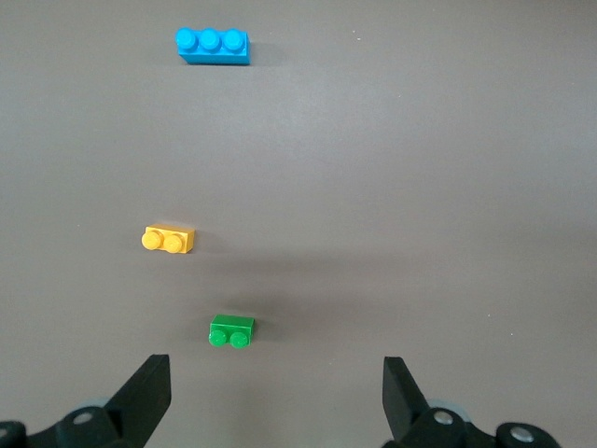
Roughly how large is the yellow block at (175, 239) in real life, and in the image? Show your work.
Physical span ≈ 6.8 cm
Opposite edges: (144, 235), (192, 242)
Apparent span = sqrt((192 - 144)^2 + (242 - 235)^2) = 49 px
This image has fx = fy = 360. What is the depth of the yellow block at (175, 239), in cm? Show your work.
Distance = focal length * physical span / apparent span = 360 * 6.8 / 49 = 50.0 cm
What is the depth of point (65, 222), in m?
0.56
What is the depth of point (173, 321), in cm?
58.9
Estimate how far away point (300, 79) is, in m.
0.54
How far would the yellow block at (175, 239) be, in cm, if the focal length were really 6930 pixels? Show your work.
Distance = focal length * physical span / apparent span = 6930 * 6.8 / 49 = 961.7 cm
